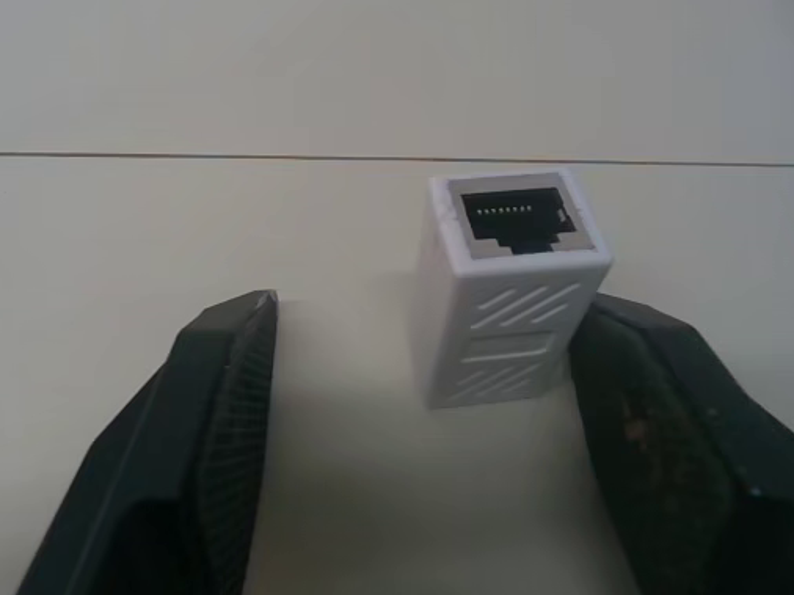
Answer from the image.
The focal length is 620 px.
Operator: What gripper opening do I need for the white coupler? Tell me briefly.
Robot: The white coupler is roughly 2.6cm across.
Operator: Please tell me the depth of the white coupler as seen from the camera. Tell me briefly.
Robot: The camera is separated from the white coupler by 7.7cm.
